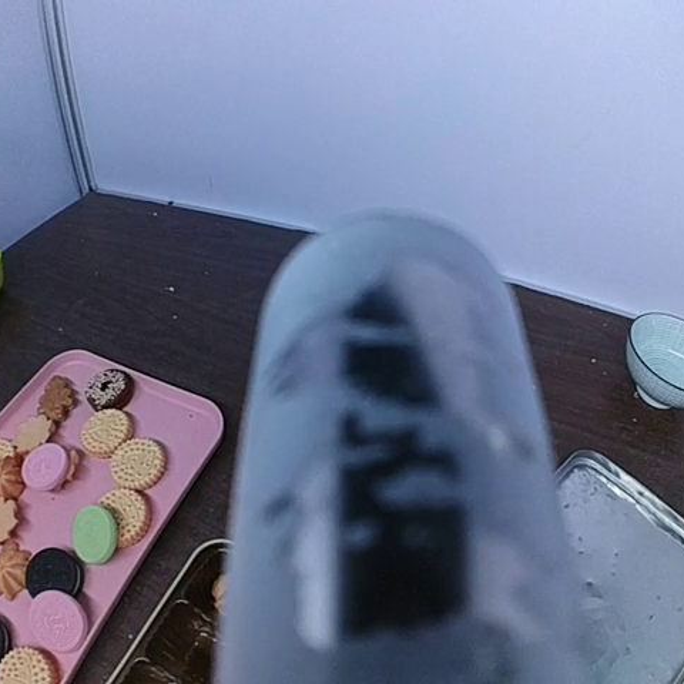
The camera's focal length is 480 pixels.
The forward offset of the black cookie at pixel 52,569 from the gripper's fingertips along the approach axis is 11.0 centimeters.
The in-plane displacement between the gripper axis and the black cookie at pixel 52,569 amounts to 23.6 centimeters to the left and 16.8 centimeters down.
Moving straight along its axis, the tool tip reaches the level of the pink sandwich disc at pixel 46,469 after 18.1 centimeters.
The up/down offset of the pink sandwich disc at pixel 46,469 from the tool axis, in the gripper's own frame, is 13.5 centimeters down.
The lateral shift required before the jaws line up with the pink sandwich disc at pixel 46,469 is 27.0 centimeters to the left.
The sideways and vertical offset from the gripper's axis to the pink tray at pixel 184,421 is 17.1 centimeters to the left and 13.4 centimeters down.
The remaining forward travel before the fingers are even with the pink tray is 26.5 centimeters.
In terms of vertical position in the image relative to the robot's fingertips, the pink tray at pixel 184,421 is further up.
